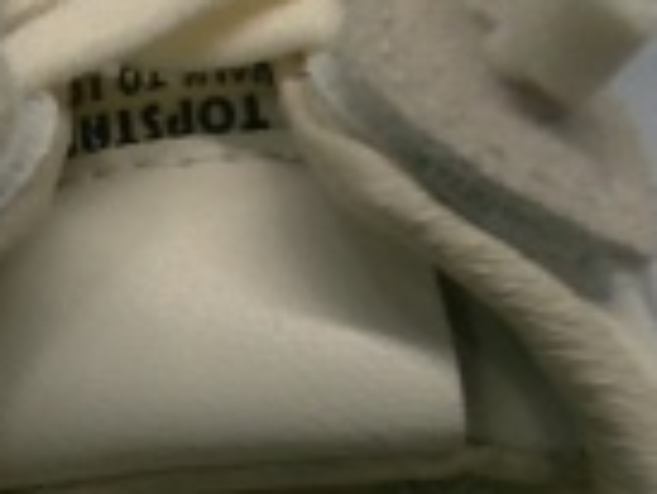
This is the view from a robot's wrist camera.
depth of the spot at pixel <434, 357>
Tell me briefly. 6.5 cm.
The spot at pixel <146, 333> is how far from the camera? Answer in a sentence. It's about 6.2 cm away.
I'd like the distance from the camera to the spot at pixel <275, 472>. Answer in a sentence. The depth is 6.6 cm.
